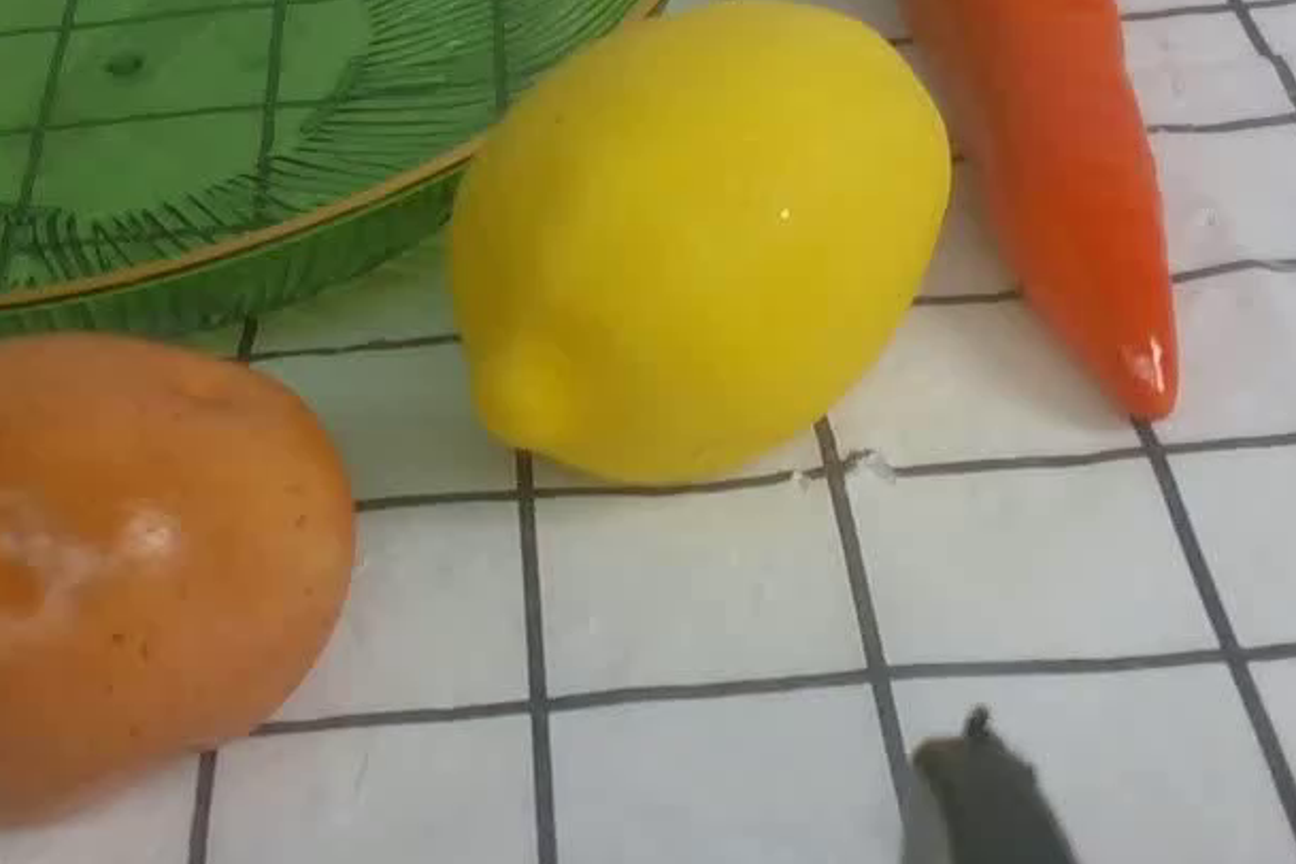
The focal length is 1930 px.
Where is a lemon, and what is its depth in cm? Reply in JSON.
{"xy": [711, 179], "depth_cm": 26.6}
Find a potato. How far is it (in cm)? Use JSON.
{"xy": [3, 556], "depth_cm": 23.7}
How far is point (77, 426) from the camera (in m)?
0.246
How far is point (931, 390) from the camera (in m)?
0.311
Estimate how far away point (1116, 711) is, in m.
0.263
